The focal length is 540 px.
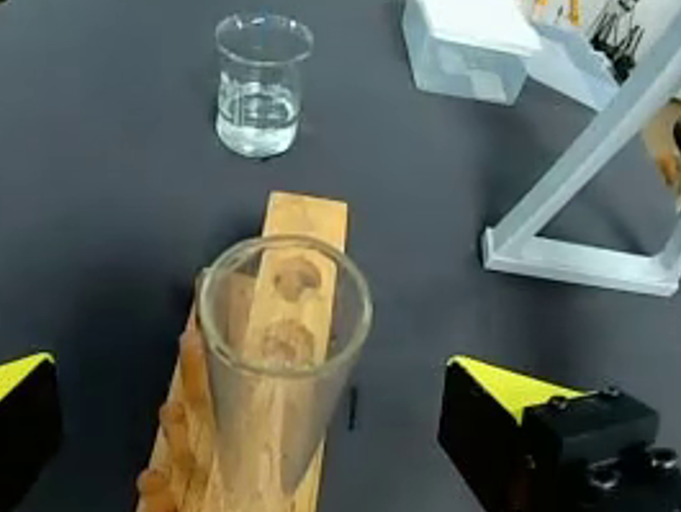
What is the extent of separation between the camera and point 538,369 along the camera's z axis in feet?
1.006

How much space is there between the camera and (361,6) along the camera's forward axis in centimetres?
54.8

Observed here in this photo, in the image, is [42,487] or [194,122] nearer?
[42,487]

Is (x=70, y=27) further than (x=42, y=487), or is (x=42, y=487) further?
(x=70, y=27)

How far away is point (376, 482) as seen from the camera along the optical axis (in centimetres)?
25.2

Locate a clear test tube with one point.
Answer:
(281, 346)

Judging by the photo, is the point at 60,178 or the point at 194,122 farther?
the point at 194,122

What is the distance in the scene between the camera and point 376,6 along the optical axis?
0.556 metres

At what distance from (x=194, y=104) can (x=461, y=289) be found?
0.799 feet

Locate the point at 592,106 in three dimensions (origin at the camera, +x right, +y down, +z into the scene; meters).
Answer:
(0.250, -0.133, 0.473)

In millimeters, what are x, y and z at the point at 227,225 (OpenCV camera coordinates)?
(-70, -19, 332)

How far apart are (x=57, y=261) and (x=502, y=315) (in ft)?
0.890

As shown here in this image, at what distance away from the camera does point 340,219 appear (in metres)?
0.237

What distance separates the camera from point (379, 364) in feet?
0.964

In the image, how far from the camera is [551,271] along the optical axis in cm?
34.6

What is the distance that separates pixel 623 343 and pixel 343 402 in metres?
0.196

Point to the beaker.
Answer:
(265, 83)

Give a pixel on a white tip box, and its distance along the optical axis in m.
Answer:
[474,29], 0.424 m

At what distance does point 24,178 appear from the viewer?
1.052 ft

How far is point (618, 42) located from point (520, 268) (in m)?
2.513
